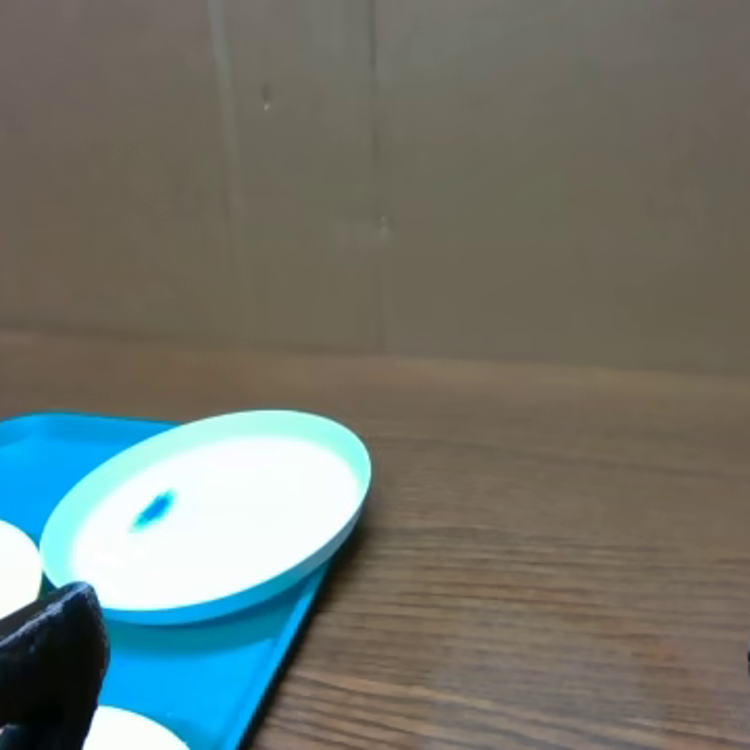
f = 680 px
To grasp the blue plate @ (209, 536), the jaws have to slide left.
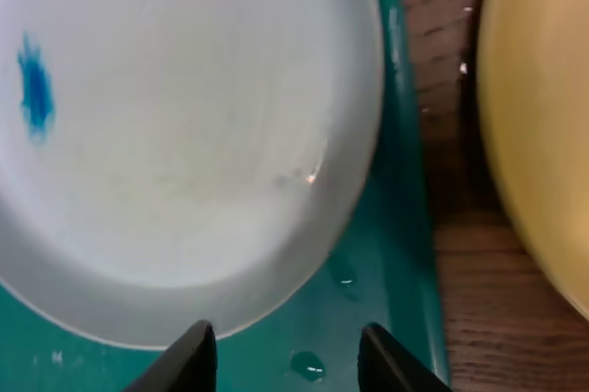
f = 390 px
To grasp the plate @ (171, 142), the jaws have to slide left.
